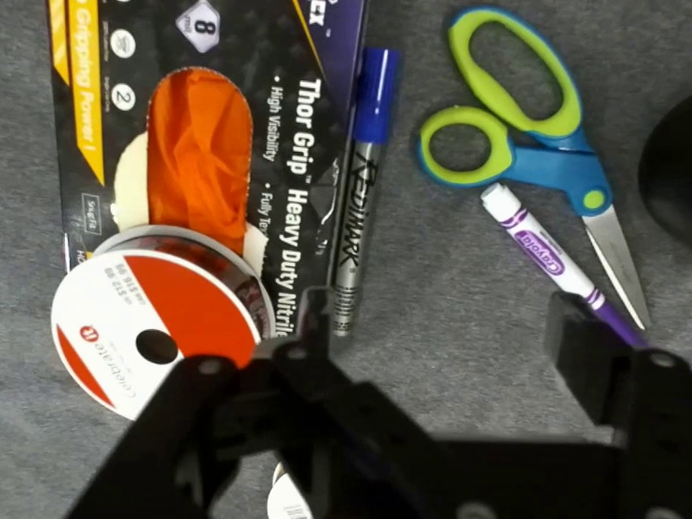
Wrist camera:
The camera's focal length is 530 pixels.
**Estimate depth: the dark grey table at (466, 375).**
13.4 in

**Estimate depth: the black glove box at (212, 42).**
8.6 in

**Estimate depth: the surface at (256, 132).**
9.1 in

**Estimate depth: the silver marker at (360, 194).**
10.8 in

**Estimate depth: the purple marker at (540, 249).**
11.5 in

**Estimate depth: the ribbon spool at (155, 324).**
9.5 in

